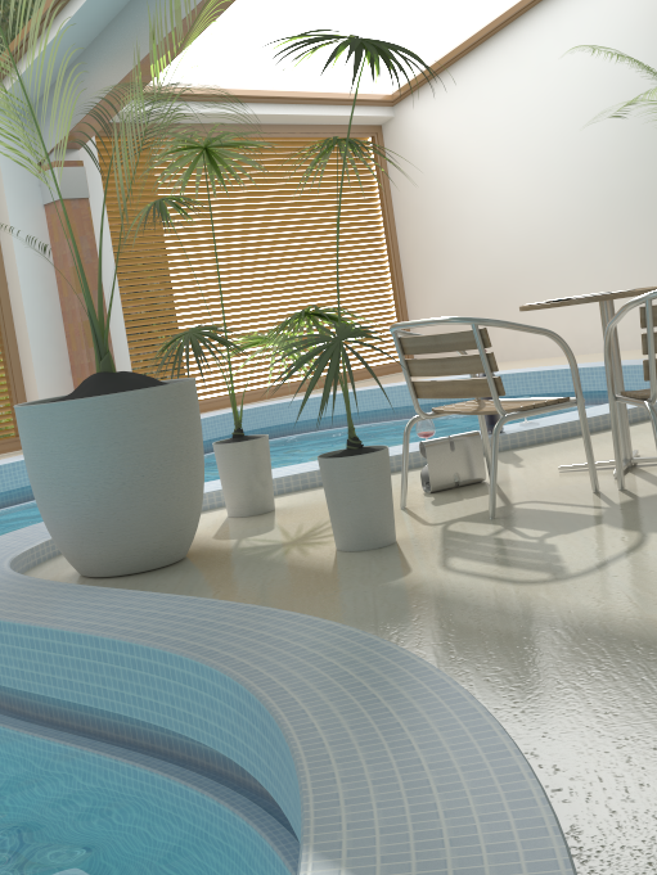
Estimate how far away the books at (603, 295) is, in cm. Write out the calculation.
Edge pixels: (573, 298), (643, 289)
Physical size ≈ 28.3 cm
Size in the image = √((643 - 573)² + (298 - 289)²) = 71 px
Focal length ≈ 1140 px
Distance = focal length · physical size / size in the image = 1140 · 28.3 / 71 = 454.4 cm
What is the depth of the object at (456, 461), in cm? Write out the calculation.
Edge pixels: (421, 473), (485, 461)
Physical size ≈ 27.7 cm
Size in the image = √((485 - 421)² + (473 - 461)²) = 65 px
Distance = focal length · physical size / size in the image = 1140 · 27.7 / 65 = 485.8 cm
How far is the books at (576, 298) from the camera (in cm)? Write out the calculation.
Edge pixels: (550, 303), (613, 294)
Physical size ≈ 26.4 cm
Size in the image = √((613 - 550)² + (303 - 294)²) = 64 px
Distance = focal length · physical size / size in the image = 1140 · 26.4 / 64 = 470.2 cm
